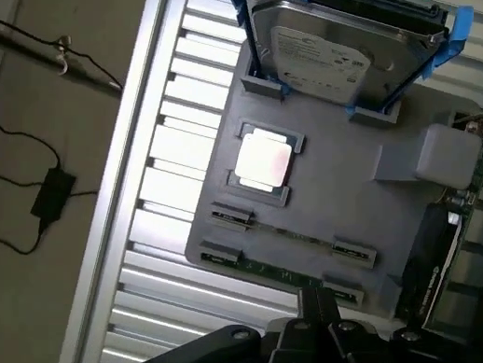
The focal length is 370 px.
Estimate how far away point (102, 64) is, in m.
1.167
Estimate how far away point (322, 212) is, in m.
0.324
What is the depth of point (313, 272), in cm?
32.6
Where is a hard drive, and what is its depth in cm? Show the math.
Position in the image: (348, 46)
Edges: (248, 14), (429, 66)
Span in pixels = sqrt((429 - 248)**2 + (66 - 14)**2) = 188 px
Physical span ~ 10.2 cm
Distance from the camera = focal length * physical span / span in pixels = 370 * 10.2 / 188 = 20.1 cm
